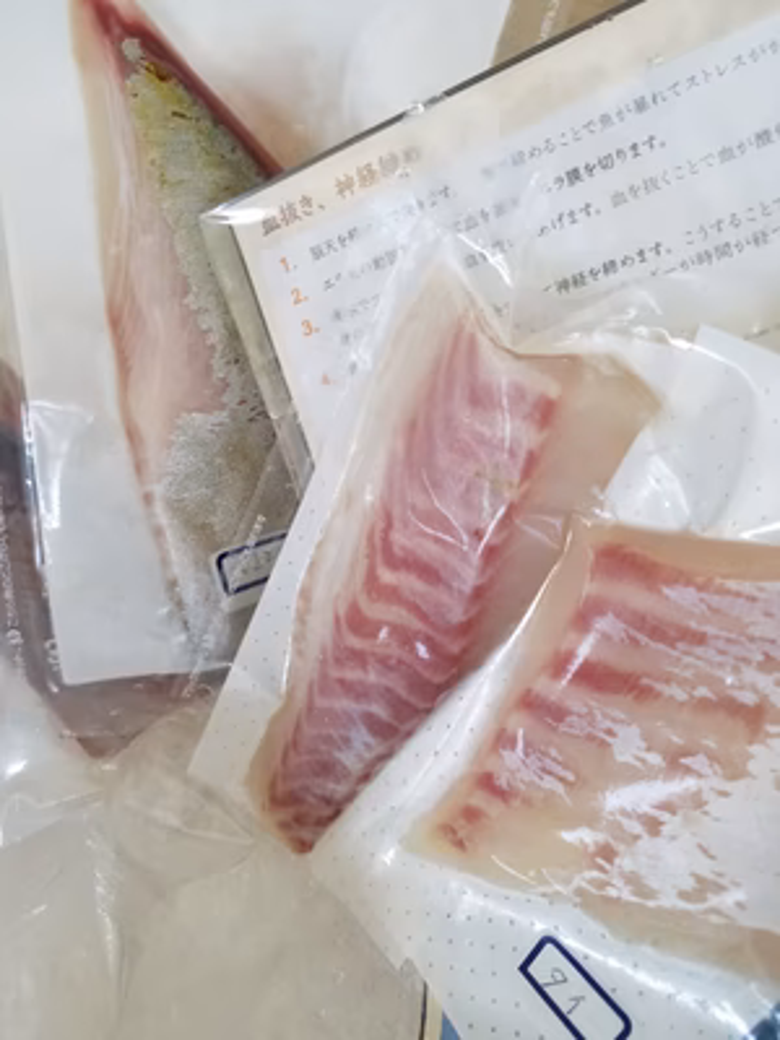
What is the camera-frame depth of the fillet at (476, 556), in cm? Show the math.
Edges: (611, 359), (294, 848)
True span across the view: about 16.2 cm
Apparent span = sqrt((611 - 294)^2 + (848 - 359)^2) = 583 px
Focal length: about 780 px
Distance = focal length * true span / apparent span = 780 * 16.2 / 583 = 21.7 cm
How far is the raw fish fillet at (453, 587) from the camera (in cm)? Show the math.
Edges: (609, 359), (294, 849)
True span across the view: about 16.2 cm
Apparent span = sqrt((609 - 294)^2 + (849 - 359)^2) = 583 px
Distance = focal length * true span / apparent span = 780 * 16.2 / 583 = 21.7 cm
